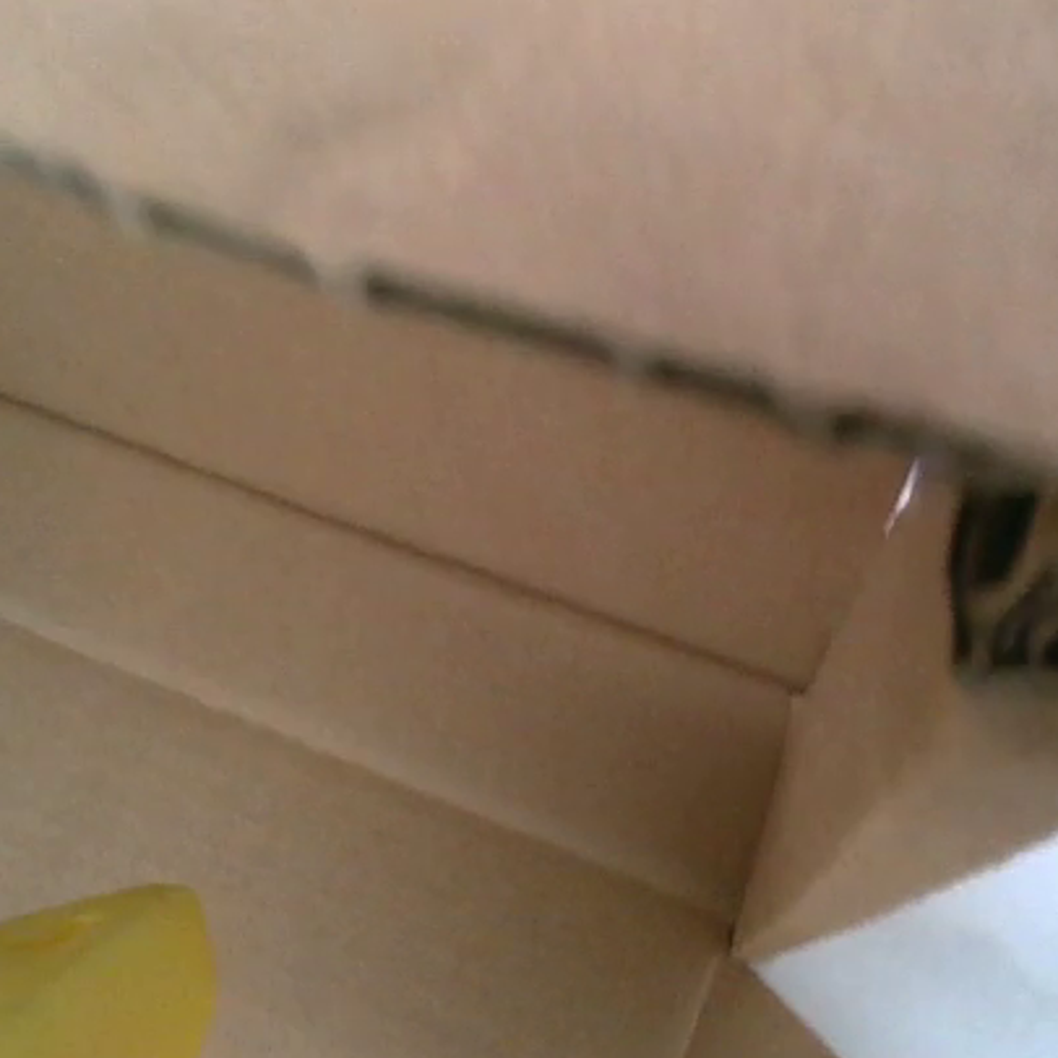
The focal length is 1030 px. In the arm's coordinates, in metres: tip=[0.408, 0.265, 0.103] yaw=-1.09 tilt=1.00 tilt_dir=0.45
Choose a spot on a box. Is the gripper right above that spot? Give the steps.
Box: pixel (522, 624)
Spot straight below the gripper: (643, 1056)
Gap right in the image: about -0.025 m
Gap up in the image: about 0.077 m
Image right, in the arm's axes = (cos(yaw), sin(yaw)) = (cos(-1.09), sin(-1.09)) = (0.462, -0.887)
Image up, in the arm's axes = (-sin(yaw), cos(yaw)) = (0.887, 0.462)
Move = gap right * image right + gap up * image up = -0.025 * (0.462, -0.887) + 0.077 * (0.887, 0.462) = (0.057, 0.058) m
Target = tip + move = (0.408, 0.265) + (0.057, 0.058) = (0.465, 0.323) m
Length of the move = sqrt(0.057^2 + 0.058^2) = 0.081 m
Lined up (within 0.02 m)? 0.081 >= 0.02, so no
